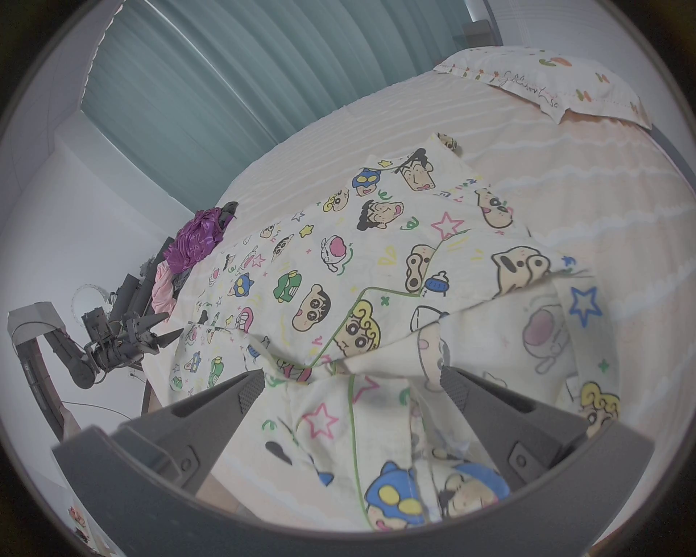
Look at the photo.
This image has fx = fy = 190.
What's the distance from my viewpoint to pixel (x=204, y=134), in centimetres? 111.6 centimetres
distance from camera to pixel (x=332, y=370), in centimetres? 14.8 centimetres
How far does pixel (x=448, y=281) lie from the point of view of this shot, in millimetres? 125 millimetres
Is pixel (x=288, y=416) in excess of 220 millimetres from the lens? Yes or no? No
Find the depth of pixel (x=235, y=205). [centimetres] 63.0 centimetres
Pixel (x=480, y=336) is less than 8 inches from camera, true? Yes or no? Yes
